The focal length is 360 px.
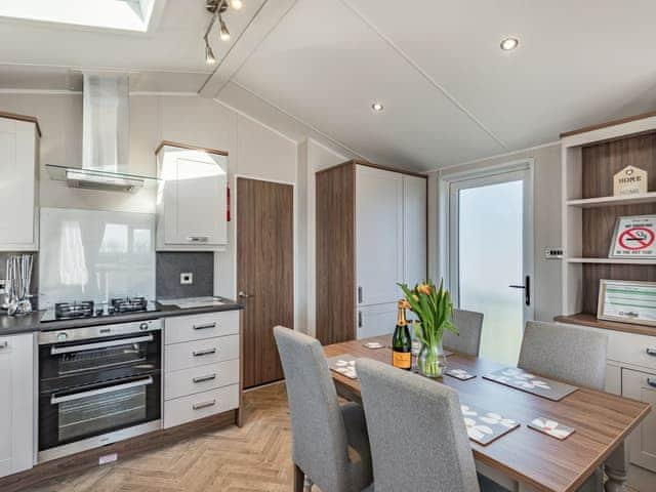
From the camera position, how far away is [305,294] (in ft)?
12.4

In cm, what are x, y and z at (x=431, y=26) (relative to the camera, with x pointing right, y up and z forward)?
(59, 125, 203)

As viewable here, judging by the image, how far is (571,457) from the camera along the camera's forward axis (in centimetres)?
103

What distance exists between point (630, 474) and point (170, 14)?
3.77 metres

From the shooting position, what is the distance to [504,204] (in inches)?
129

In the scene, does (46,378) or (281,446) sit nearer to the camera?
(46,378)

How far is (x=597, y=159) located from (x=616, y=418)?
6.89 ft

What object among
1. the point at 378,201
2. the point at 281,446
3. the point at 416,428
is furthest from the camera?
the point at 378,201

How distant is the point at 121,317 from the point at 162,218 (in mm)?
836

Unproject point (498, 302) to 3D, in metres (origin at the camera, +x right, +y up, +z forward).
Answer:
(1.59, -0.53, 3.32)

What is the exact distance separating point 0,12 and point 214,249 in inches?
74.8

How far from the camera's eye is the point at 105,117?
2613 millimetres

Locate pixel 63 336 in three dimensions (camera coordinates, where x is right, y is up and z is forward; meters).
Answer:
(-1.56, -0.53, 2.09)

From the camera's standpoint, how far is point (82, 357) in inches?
86.5

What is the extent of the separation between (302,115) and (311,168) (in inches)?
22.3

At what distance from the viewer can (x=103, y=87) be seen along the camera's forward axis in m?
2.60

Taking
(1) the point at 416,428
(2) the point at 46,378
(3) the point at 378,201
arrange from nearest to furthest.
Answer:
1. (1) the point at 416,428
2. (2) the point at 46,378
3. (3) the point at 378,201

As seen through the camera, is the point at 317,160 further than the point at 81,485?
Yes

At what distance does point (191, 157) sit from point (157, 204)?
50 centimetres

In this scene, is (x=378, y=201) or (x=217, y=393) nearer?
(x=217, y=393)

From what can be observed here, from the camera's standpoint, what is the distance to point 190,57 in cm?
255

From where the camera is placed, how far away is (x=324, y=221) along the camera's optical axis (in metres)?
3.65

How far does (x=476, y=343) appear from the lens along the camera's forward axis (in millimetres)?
2182
